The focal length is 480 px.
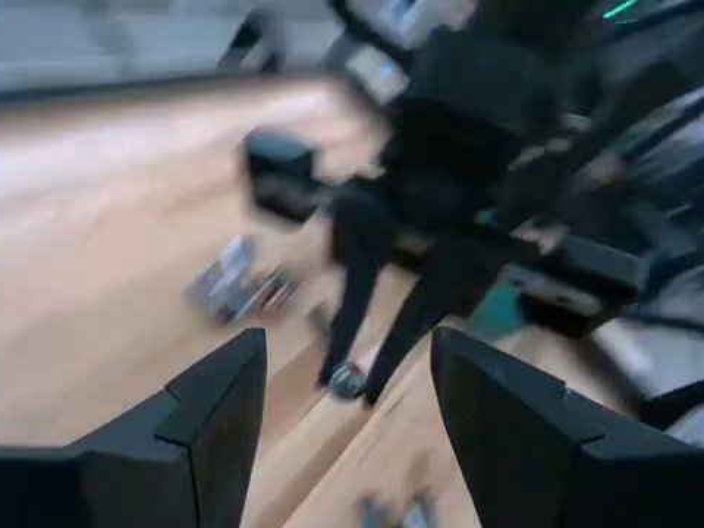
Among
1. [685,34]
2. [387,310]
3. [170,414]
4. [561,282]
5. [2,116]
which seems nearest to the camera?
[170,414]

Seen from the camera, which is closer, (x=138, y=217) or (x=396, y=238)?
(x=396, y=238)

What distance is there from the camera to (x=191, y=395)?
0.069 metres

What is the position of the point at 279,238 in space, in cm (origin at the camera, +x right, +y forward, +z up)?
(-7.8, 49.7, 2.7)

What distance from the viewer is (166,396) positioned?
69 mm

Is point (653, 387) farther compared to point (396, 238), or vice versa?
point (653, 387)

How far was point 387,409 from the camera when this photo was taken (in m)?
0.458

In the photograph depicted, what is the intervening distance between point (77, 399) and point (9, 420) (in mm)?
39

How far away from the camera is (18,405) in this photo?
0.276m

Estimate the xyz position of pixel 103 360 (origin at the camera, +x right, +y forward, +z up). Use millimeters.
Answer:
(-177, 322, -68)

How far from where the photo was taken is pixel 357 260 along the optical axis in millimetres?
204

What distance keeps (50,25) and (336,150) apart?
1644 millimetres

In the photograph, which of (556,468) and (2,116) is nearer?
(556,468)

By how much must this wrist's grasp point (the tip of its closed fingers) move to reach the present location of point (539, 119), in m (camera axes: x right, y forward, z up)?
(0.066, 0.067, 0.072)

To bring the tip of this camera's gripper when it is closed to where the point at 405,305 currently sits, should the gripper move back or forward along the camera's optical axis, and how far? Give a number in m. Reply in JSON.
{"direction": "forward", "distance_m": 0.089}

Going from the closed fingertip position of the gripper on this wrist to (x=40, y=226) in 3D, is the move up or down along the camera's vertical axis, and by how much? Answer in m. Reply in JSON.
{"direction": "up", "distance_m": 0.049}

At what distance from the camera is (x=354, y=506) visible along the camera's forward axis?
0.380 m

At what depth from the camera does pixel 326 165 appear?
62.7cm

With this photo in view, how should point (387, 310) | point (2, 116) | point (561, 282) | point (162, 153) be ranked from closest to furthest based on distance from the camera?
point (561, 282), point (2, 116), point (162, 153), point (387, 310)

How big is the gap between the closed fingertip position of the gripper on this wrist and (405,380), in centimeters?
40.0

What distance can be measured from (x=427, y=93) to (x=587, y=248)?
0.093m

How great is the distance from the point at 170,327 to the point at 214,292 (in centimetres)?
5.2

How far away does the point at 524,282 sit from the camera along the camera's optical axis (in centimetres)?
21.8

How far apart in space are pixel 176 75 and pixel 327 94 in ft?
0.874

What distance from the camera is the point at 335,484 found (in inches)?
14.98

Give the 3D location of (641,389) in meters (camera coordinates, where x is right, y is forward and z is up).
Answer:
(0.440, 0.759, -0.192)

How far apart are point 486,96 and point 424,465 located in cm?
36.7
